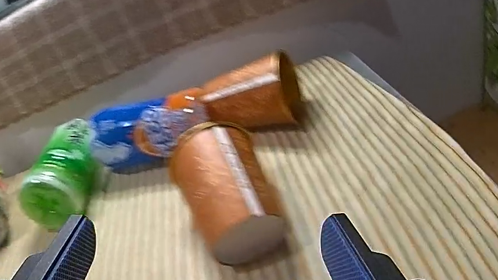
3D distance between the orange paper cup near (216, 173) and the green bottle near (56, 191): 157 millimetres
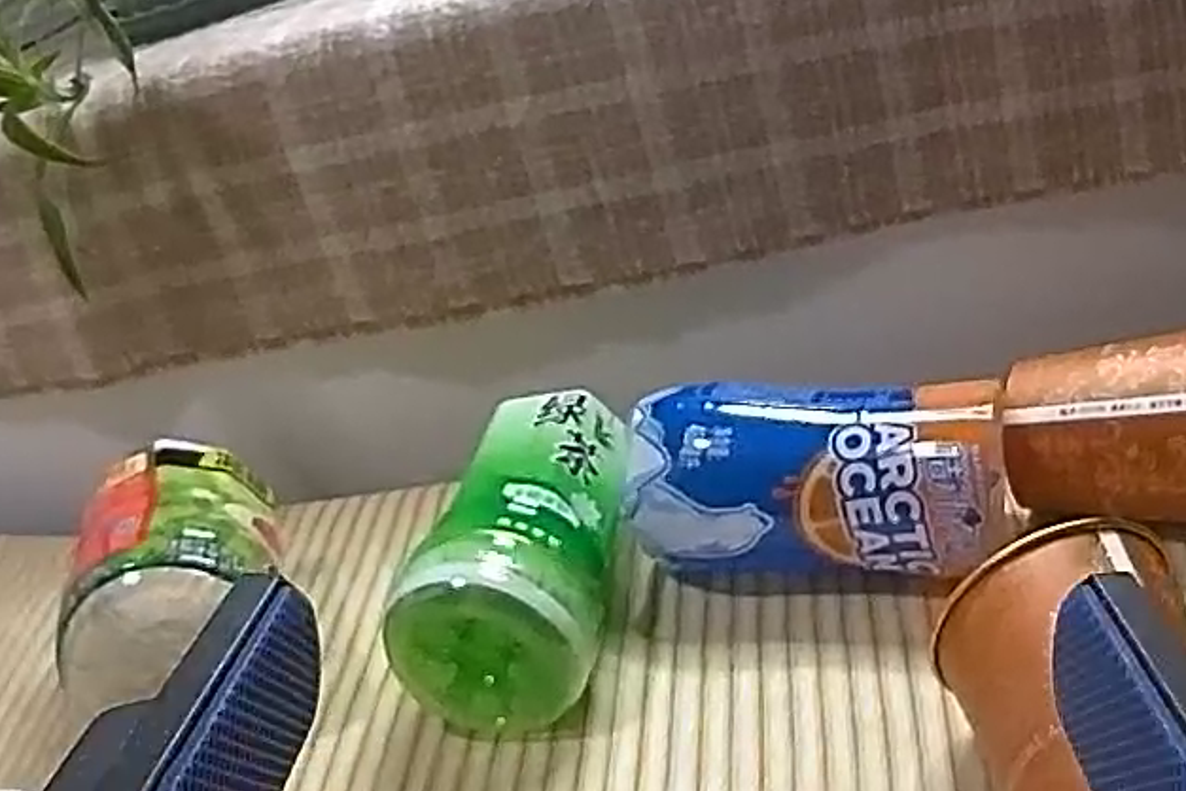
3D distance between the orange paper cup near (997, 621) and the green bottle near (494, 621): 137 millimetres
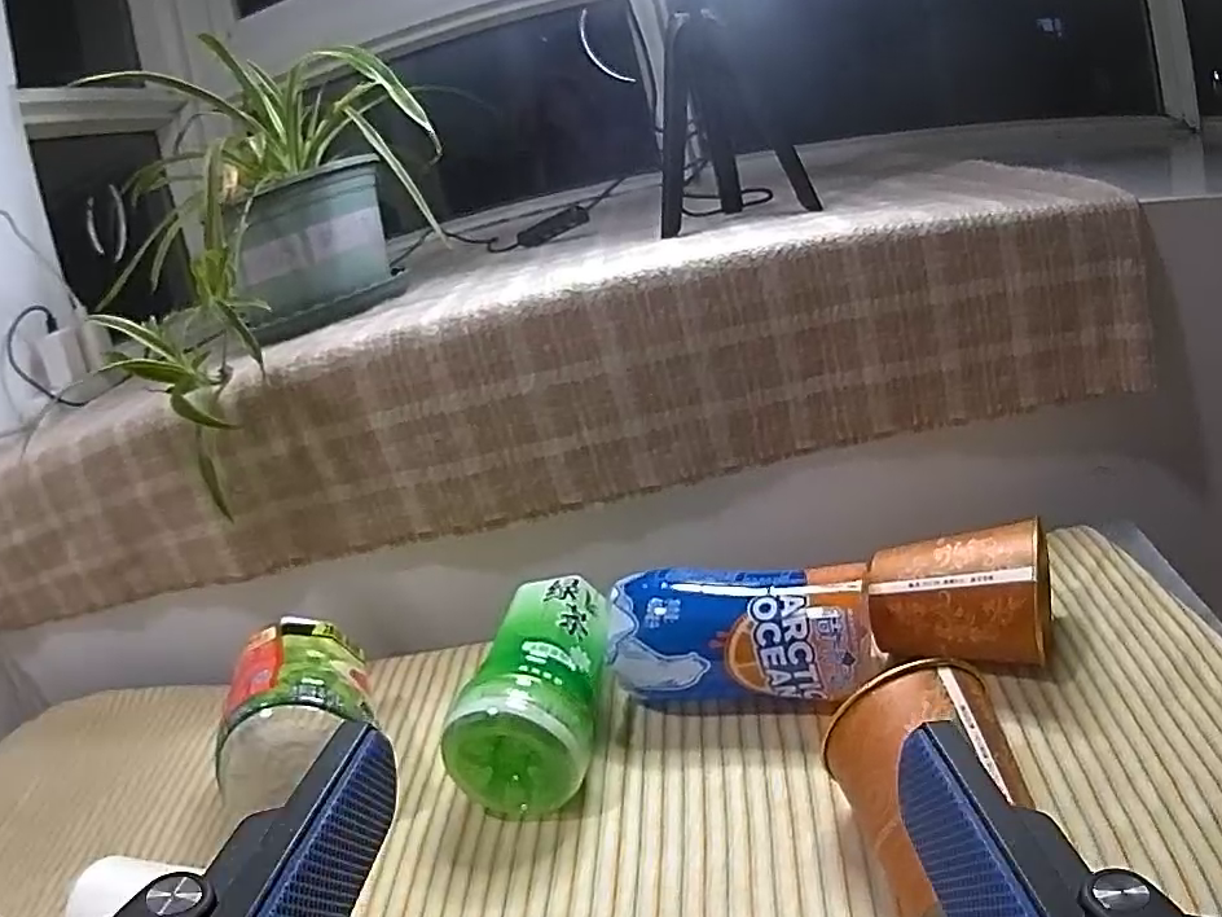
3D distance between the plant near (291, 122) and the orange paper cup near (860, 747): 539 millimetres
